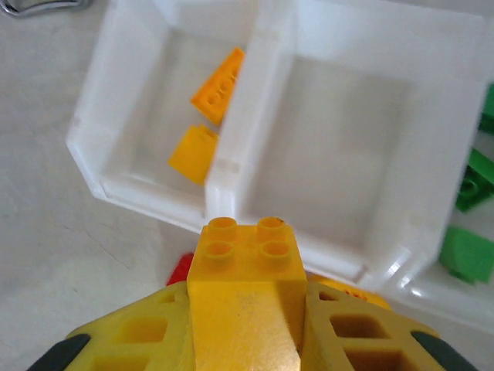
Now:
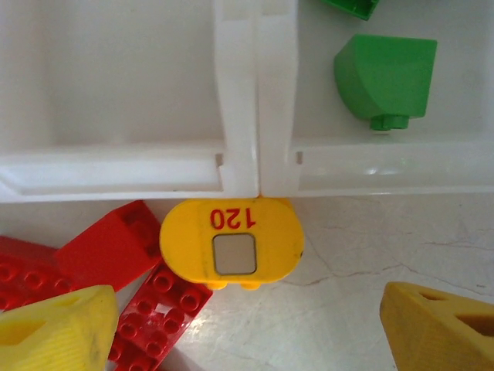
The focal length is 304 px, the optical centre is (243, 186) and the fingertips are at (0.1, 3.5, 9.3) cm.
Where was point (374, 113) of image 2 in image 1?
[454, 269]
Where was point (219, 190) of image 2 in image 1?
[354, 282]
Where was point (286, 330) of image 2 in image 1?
out of view
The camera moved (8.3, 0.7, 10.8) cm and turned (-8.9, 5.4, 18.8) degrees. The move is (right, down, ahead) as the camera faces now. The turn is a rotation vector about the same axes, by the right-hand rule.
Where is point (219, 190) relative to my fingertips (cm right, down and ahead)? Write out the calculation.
Match in image 1: (354, 282)
Lens distortion: small
With the camera's turn undone = (354, 282) rotated by (8.9, -5.4, -18.8) degrees = (336, 197)
Parallax in x = 336 - 219 = 117 px
Pixels from centre = 336 - 243 = 93 px
Depth = (focal length · move right - pixels from centre · move ahead) / parallax = (304 · 8.3 - 93 · 10.8) / 117 = (2523.2 - 1004.4) / 117 = 1518.8 / 117 = 13.0 cm
Right of the camera = (x - centre x) · depth / focal length = (219 - 243) · 13.0 / 304 = -1.0 cm
Down from the camera = (y - centre y) · depth / focal length = (190 - 186) · 13.0 / 304 = 0.2 cm
Offset = (right, down, depth) - fingertips = (-1.0, 0.2, 13.0) - (0.1, 3.5, 9.3) = (-1.1, -3.3, 3.7) cm
Between the fingers? no
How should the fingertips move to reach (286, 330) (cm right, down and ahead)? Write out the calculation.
Match in image 1: out of view, so can't triangulate
Estimated depth ≈ 17.0 cm
Right of the camera = (x - centre x) · depth / focal length = (286 - 243) · 17.0 / 304 = 2.4 cm
Down from the camera = (y - centre y) · depth / focal length = (330 - 186) · 17.0 / 304 = 8.1 cm
Offset = (right, down, depth) - fingertips = (2.4, 8.1, 17.0) - (0.1, 3.5, 9.3) = (2.3, 4.6, 7.7) cm
Between the fingers? no
